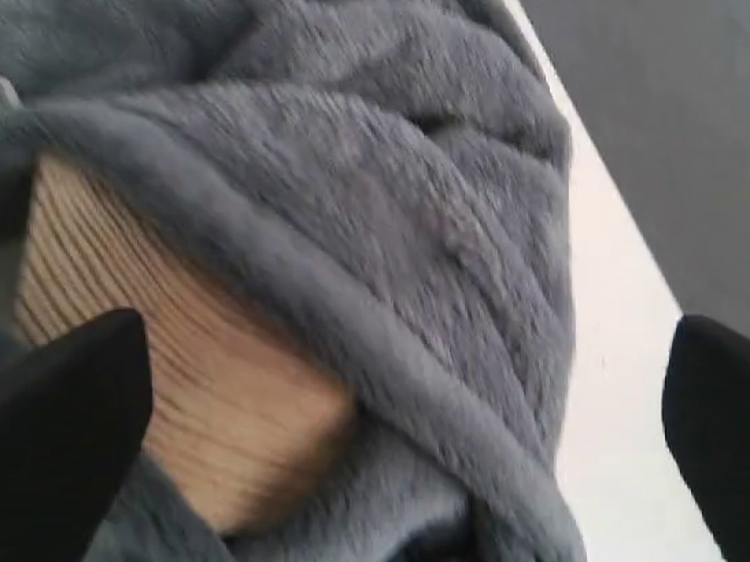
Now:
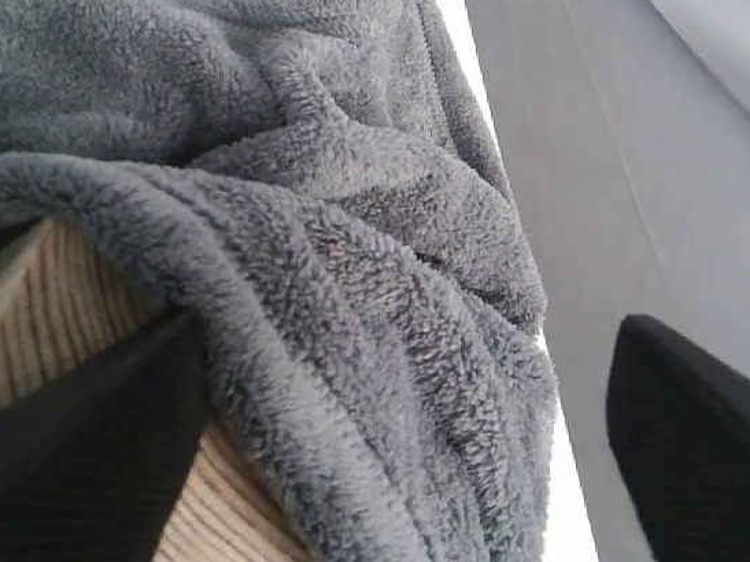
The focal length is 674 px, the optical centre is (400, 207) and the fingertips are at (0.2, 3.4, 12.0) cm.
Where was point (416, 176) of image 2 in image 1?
[394, 40]
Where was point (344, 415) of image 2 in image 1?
[317, 249]
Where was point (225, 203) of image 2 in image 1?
[181, 106]
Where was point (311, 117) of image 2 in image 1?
[274, 13]
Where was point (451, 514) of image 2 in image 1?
[451, 310]
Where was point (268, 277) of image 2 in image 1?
[223, 154]
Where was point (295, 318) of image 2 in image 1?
[256, 182]
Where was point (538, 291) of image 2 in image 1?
[557, 117]
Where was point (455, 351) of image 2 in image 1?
[425, 179]
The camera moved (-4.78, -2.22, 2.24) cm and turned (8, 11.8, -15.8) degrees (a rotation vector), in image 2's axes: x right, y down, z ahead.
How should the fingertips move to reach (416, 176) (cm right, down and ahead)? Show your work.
Same point in image 1: (394, 40)
Lens distortion: small
With the camera's turn undone = (394, 40) rotated by (-8, -11.8, 15.8) degrees = (289, 120)
Shift in x = 289 - 416 = -127 px
Pixels from centre = 289 - 400 = -111 px
Depth = (focal length · move right - pixels from centre · move ahead) / shift = (674 · (-4.78) - (-111) · 2.24) / (-127) = (-3221.72 - (-248.64)) / (-127) = -2973.08 / (-127) = 23.4 cm
Right of the camera = (x - centre x) · depth / focal length = (416 - 400) · 23.4 / 674 = 0.6 cm
Down from the camera = (y - centre y) · depth / focal length = (176 - 207) · 23.4 / 674 = -1.1 cm
Offset = (right, down, depth) - fingertips = (0.6, -1.1, 23.4) - (0.2, 3.4, 12.0) = (0.4, -4.5, 11.4) cm
If I closed now, would that point be between the fingertips? no
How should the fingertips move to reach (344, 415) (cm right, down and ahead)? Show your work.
Same point in image 1: (317, 249)
Lens distortion: small
With the camera's turn undone = (317, 249) rotated by (-8, -11.8, 15.8) degrees = (147, 303)
Shift in x = 147 - 344 = -197 px
Pixels from centre = 147 - 400 = -253 px
Depth = (focal length · move right - pixels from centre · move ahead) / shift = (674 · (-4.78) - (-253) · 2.24) / (-197) = (-3221.72 - (-566.72)) / (-197) = -2655 / (-197) = 13.5 cm
Right of the camera = (x - centre x) · depth / focal length = (344 - 400) · 13.5 / 674 = -1.1 cm
Down from the camera = (y - centre y) · depth / focal length = (415 - 207) · 13.5 / 674 = 4.2 cm
Offset = (right, down, depth) - fingertips = (-1.1, 4.2, 13.5) - (0.2, 3.4, 12.0) = (-1.3, 0.8, 1.5) cm
If I closed now, would that point be between the fingertips? maybe
